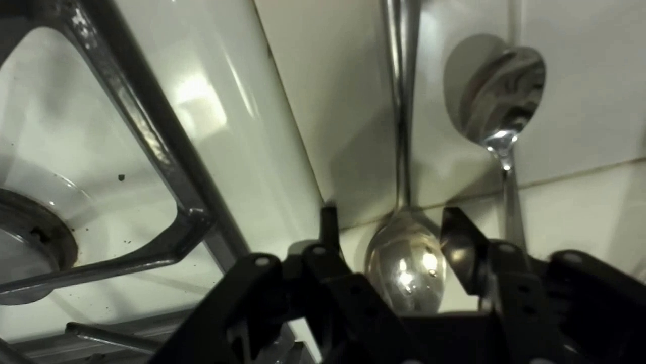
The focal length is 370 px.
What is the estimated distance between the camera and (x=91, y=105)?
169 mm

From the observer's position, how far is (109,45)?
0.123 metres

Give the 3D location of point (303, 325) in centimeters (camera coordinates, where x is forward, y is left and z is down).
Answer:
(22.5, 1.4, 8.5)

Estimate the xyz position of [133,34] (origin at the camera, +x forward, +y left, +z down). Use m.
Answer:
(0.124, 0.064, -0.050)

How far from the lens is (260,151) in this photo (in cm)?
15.1

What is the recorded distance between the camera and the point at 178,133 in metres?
0.147

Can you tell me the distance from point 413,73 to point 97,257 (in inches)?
8.36

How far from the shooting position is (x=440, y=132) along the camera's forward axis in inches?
5.74

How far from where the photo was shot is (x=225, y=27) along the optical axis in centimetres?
12.2

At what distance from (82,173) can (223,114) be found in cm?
10.2

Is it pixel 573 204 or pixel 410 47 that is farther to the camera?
pixel 573 204

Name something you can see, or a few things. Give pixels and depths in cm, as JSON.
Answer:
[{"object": "tiled counter", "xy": [347, 76], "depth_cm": 13.2}]

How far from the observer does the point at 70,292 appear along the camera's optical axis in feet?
0.819

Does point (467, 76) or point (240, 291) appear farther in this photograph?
point (467, 76)

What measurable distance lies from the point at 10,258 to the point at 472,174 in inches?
8.94

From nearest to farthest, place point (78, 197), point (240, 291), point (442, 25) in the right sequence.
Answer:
point (240, 291)
point (442, 25)
point (78, 197)

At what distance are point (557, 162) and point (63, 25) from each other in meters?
0.189

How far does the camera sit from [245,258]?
4.66 inches
